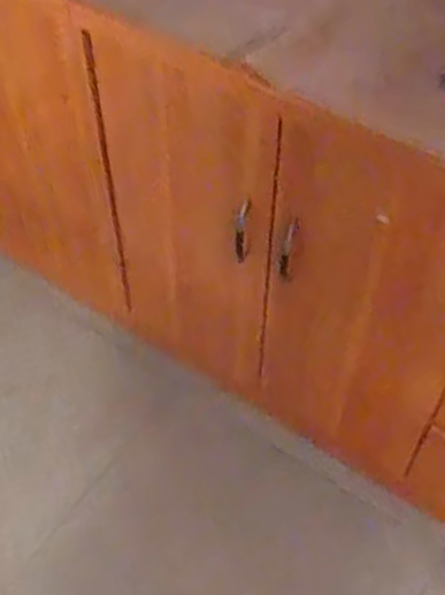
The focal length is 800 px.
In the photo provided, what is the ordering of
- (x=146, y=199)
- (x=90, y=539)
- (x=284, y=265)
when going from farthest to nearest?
(x=90, y=539) > (x=146, y=199) > (x=284, y=265)

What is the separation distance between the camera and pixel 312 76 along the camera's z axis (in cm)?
80.7

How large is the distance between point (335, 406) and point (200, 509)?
286mm

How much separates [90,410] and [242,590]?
0.38 metres

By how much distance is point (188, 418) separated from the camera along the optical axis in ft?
4.27

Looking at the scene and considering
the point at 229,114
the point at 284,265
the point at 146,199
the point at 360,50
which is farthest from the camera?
the point at 146,199

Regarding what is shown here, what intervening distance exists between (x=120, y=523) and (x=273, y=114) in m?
0.75

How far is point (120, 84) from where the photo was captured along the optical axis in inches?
40.13

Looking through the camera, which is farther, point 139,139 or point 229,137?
point 139,139

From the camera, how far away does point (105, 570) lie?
4.261 ft

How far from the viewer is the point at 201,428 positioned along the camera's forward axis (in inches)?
50.87

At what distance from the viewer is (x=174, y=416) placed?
131.3cm

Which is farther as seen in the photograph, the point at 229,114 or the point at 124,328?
the point at 124,328

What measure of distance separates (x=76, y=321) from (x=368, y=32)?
79.2 cm

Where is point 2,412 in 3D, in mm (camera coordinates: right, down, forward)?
(-390, 203, 1423)

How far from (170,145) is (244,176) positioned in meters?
0.13

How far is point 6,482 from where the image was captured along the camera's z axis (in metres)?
1.39

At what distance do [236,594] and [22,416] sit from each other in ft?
1.56

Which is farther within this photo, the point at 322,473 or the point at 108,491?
the point at 108,491

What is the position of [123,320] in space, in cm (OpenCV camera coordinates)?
(-16.7, 3.8, 135.1)

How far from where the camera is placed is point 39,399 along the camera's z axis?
140.5 cm

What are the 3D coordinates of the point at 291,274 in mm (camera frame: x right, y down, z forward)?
(91, -31, 1076)

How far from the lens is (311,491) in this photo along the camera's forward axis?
1.21 meters
